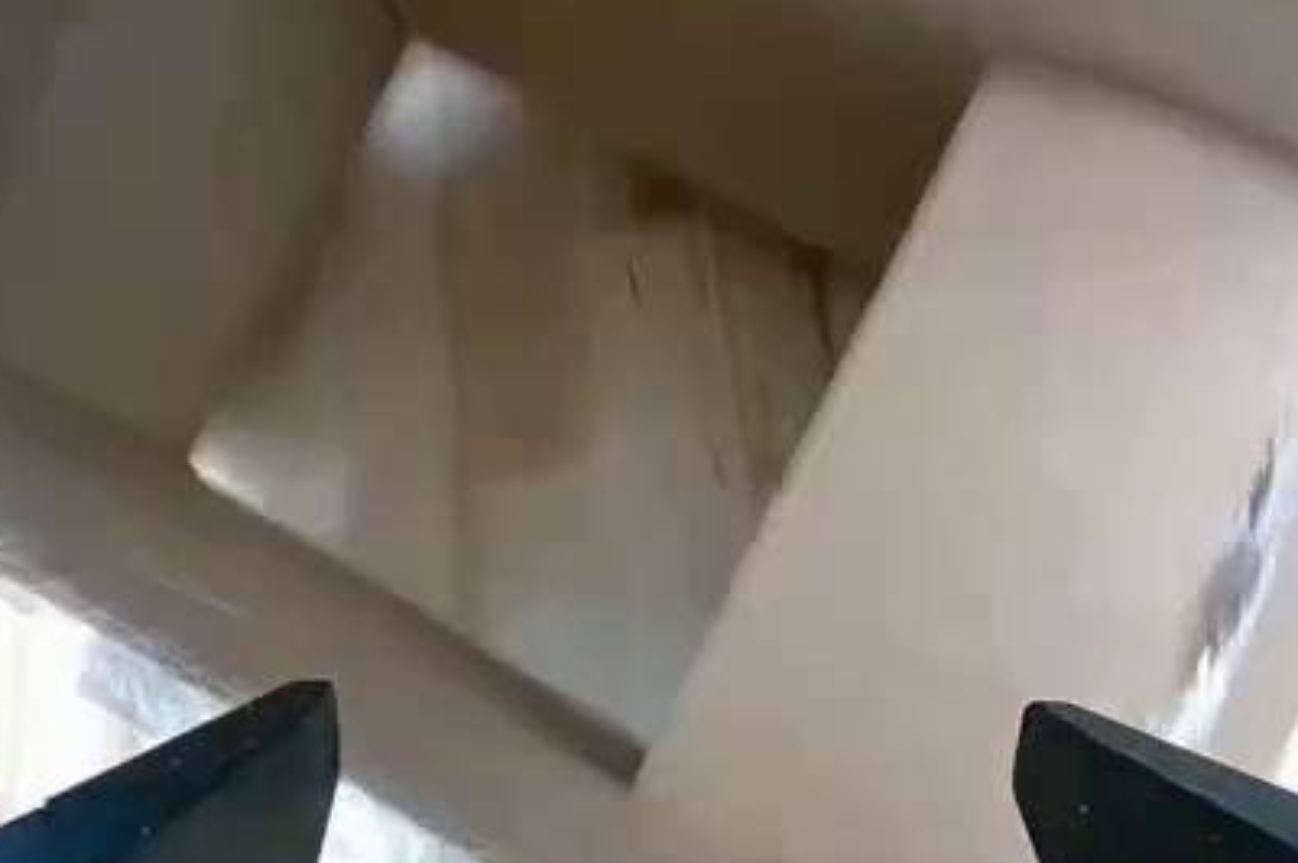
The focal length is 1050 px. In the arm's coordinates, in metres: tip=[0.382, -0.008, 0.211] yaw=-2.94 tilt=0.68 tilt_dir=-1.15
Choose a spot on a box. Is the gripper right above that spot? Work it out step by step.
Box: pixel (608, 527)
Where the gripper would land: (749, 844)
Error right in the image: about -0.040 m
Error up in the image: about 0.099 m
Image right, in the arm's axes = (cos(yaw), sin(yaw)) = (cos(-2.94), sin(-2.94)) = (-0.980, -0.200)
Image up, in the arm's axes = (-sin(yaw), cos(yaw)) = (0.200, -0.980)
Move = error right * image right + error up * image up = -0.040 * (-0.980, -0.200) + 0.099 * (0.200, -0.980) = (0.059, -0.089) m
New position = tip + move = (0.382, -0.008) + (0.059, -0.089) = (0.441, -0.097) m
Distance to move = sqrt(0.059^2 + (-0.089)^2) = 0.107 m
Lined up (within 0.02 m)? 0.107 >= 0.02, so no
